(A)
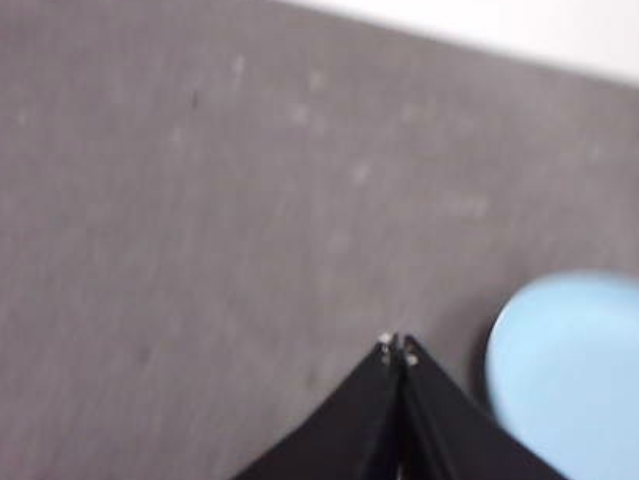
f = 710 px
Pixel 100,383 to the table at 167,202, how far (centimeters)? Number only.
13.5
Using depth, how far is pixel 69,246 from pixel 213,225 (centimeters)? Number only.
7.4
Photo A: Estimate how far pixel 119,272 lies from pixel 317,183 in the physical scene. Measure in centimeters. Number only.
15.3
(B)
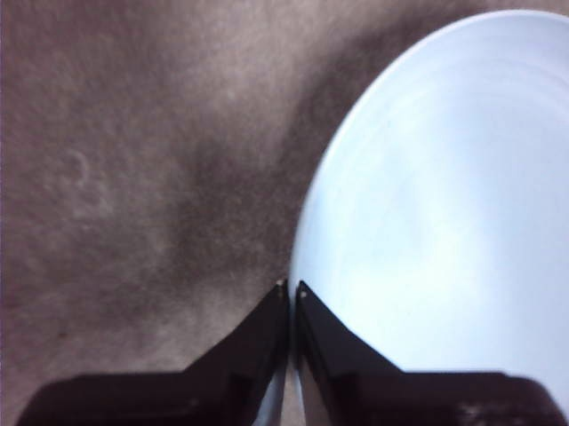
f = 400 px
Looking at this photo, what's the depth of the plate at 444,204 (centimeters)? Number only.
16.1
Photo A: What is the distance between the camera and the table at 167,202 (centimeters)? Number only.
40.6
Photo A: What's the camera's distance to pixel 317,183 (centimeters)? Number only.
46.1
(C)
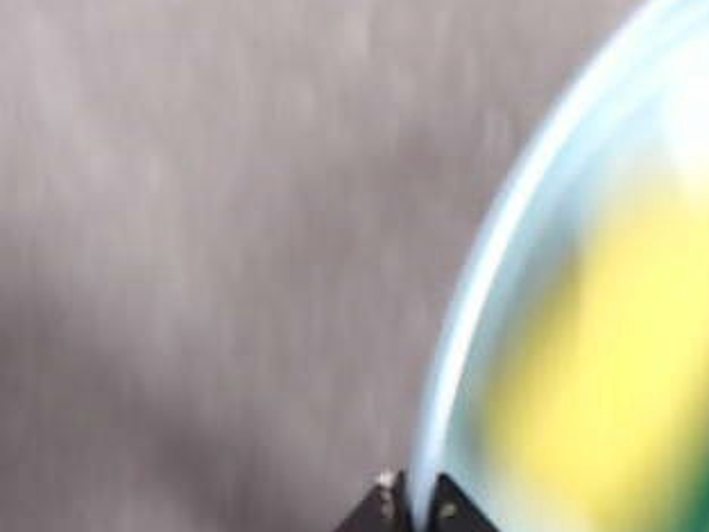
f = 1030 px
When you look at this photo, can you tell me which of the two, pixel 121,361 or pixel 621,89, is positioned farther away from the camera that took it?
pixel 121,361
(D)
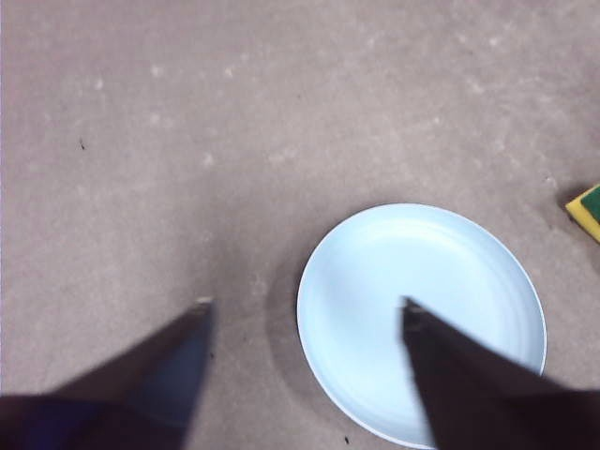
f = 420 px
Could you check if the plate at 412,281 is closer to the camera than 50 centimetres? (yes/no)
Yes.
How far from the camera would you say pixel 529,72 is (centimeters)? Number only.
51.6
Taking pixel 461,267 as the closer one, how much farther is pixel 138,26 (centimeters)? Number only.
14.1
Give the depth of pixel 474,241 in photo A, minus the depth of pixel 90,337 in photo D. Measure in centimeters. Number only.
9.9
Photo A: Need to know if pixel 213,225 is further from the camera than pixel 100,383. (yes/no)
Yes.
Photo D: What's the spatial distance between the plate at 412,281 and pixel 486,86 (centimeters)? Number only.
27.2
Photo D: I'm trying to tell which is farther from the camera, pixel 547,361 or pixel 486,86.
pixel 486,86
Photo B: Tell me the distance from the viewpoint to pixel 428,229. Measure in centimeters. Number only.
16.0
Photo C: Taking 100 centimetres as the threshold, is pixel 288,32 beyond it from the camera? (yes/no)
No.
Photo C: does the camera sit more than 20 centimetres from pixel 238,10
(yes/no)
Yes.
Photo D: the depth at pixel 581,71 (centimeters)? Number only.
52.1
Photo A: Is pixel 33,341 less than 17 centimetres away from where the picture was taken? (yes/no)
No.
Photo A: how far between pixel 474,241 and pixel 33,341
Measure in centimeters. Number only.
26.1
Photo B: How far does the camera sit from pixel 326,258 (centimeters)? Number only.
14.3
